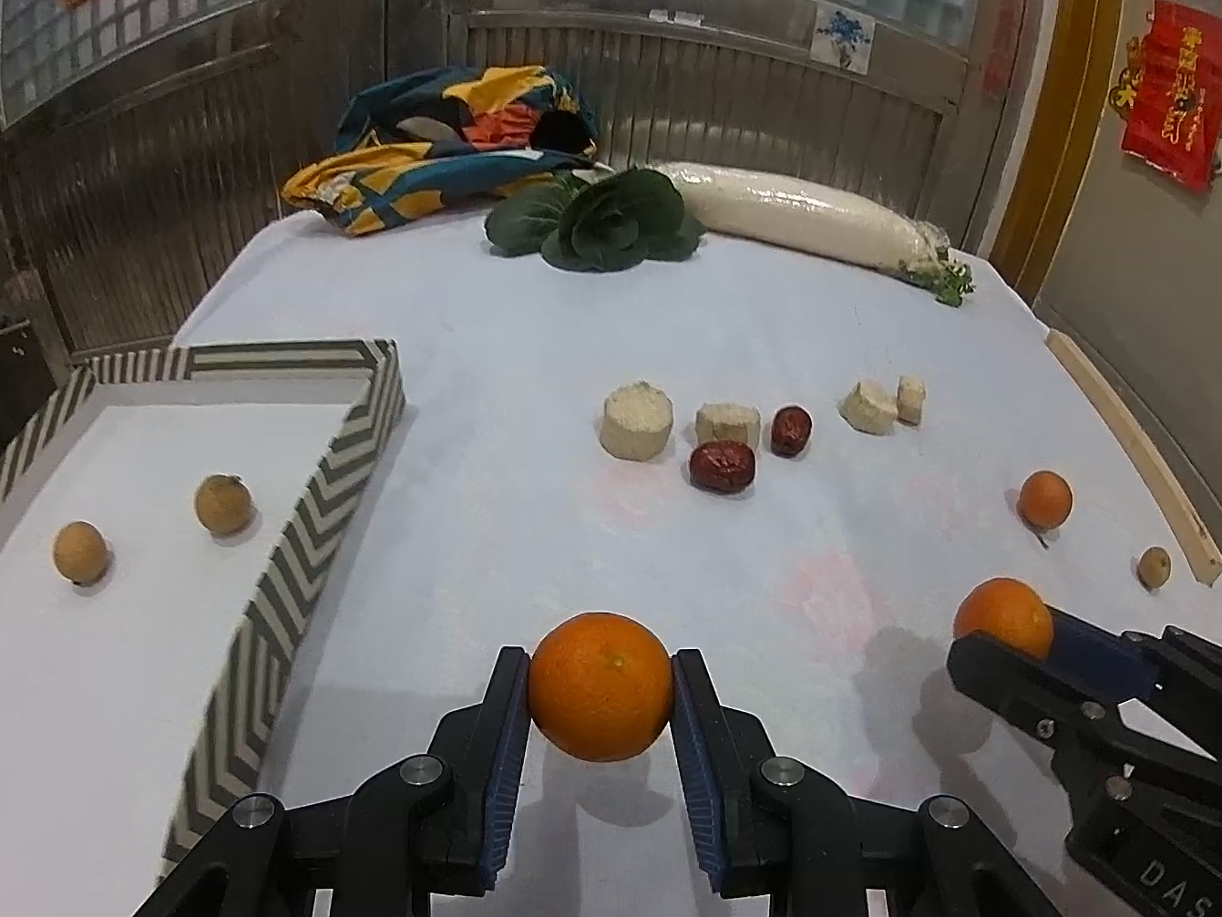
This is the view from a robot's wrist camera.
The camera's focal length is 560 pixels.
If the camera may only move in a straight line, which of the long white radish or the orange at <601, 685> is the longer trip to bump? The long white radish.
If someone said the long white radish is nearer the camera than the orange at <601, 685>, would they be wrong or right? Wrong.
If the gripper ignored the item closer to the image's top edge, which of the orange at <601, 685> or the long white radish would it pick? The orange.
